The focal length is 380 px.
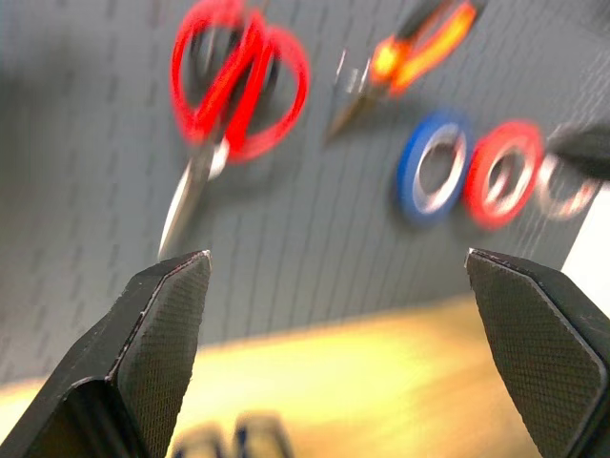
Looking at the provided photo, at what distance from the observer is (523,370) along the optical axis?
79mm

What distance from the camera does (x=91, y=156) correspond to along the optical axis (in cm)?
27.0

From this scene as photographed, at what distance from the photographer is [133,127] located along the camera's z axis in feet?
0.895

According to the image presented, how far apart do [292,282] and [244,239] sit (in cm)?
8.3

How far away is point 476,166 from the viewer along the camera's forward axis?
0.436m

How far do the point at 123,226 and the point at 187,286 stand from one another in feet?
0.801

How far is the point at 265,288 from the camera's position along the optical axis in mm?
395

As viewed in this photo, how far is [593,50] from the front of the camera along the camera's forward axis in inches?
20.15

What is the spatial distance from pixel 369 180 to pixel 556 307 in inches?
13.24

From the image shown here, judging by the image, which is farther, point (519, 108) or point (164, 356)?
point (519, 108)

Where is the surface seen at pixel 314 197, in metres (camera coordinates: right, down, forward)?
(0.011, -0.032, 0.375)

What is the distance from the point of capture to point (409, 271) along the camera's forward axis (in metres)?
0.496

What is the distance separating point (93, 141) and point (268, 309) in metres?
0.235

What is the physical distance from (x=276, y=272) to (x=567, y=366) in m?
0.338

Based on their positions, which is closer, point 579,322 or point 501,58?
point 579,322

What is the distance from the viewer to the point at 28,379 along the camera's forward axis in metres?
0.314

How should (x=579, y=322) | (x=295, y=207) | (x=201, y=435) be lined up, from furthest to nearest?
(x=295, y=207) > (x=201, y=435) > (x=579, y=322)

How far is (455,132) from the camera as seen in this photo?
415 millimetres

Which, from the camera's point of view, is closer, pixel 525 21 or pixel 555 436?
pixel 555 436

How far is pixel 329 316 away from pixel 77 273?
0.899 feet

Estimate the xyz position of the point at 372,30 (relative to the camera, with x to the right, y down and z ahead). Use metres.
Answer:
(0.061, -0.176, 0.328)

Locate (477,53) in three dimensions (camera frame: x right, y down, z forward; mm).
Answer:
(192, -193, 408)

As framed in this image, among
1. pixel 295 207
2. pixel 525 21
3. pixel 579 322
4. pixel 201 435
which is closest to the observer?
pixel 579 322
